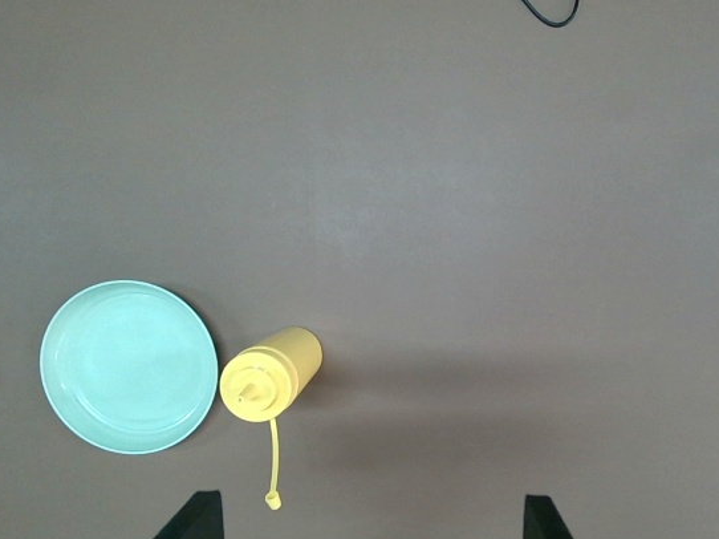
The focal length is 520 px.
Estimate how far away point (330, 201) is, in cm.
57.9
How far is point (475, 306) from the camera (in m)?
0.592
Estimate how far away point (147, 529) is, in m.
0.616
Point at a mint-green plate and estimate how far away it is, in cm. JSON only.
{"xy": [126, 352], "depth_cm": 58.6}
